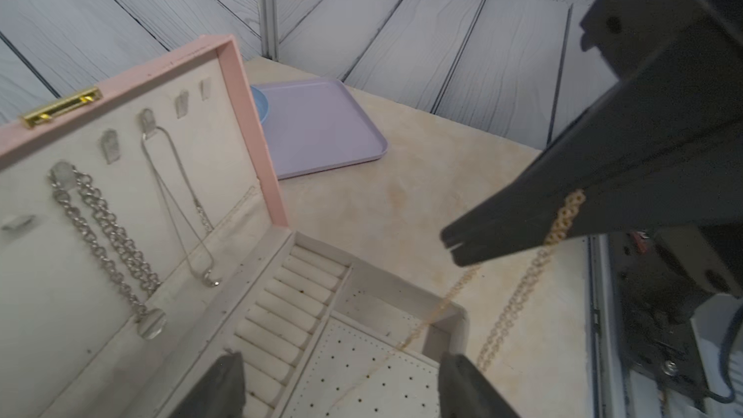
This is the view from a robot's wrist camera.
Query: how much distance between gripper fingers and the gold clasp at (x=40, y=115)
In inches, please. Number only.
Result: 6
Query: Work out how far left or right the box at (x=0, y=353) is from the claw. In inches, please.
Result: 6 left
Query: Does the TCP fall short of the box at (x=0, y=353) after 3 inches along its heading? Yes or no?
Result: No
